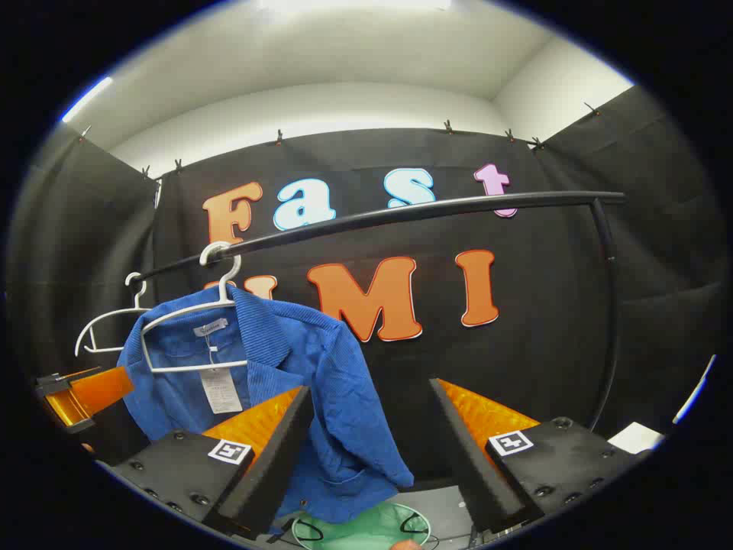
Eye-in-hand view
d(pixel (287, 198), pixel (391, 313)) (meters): 0.62
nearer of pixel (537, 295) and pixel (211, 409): pixel (211, 409)
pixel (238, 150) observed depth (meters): 0.90
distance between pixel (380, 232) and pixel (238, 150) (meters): 0.82
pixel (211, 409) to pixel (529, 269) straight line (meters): 1.12
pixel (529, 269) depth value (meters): 0.86
